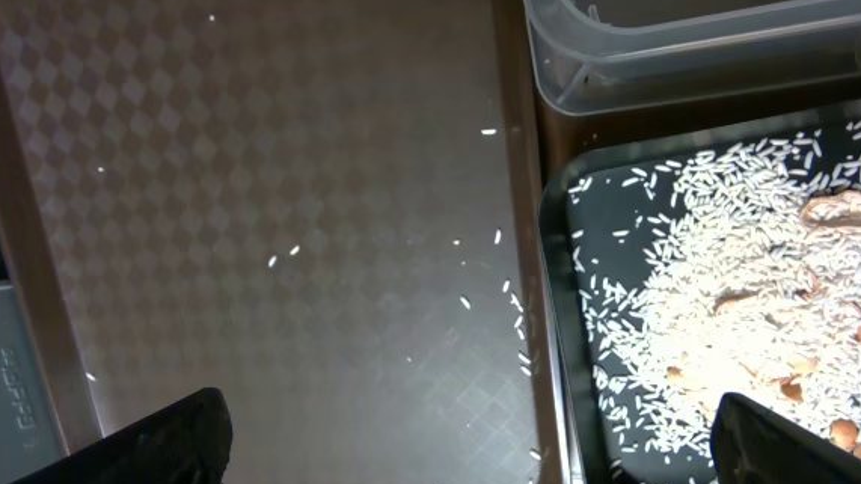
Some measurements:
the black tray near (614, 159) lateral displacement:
Right: 0.063 meters.
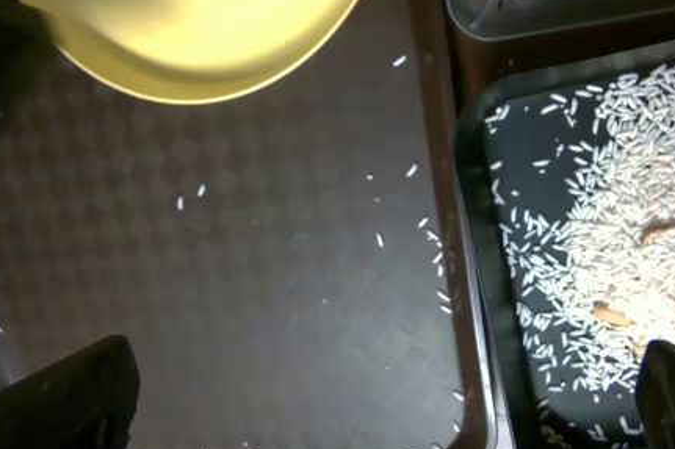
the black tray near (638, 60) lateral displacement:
Right: 0.099 meters.
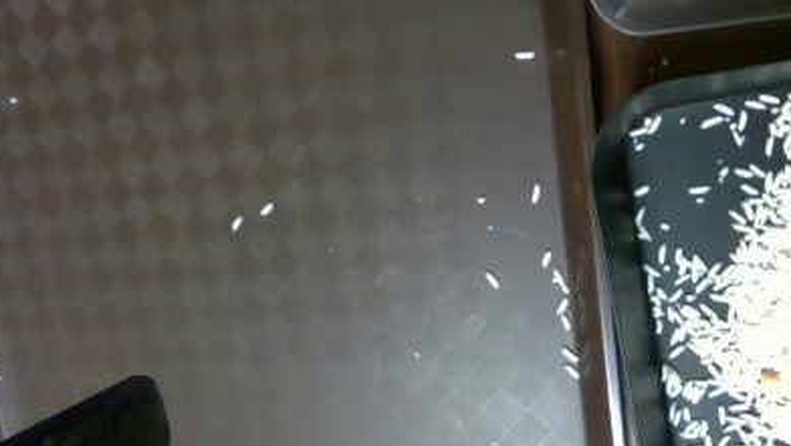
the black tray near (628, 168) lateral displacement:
Right: 0.049 meters.
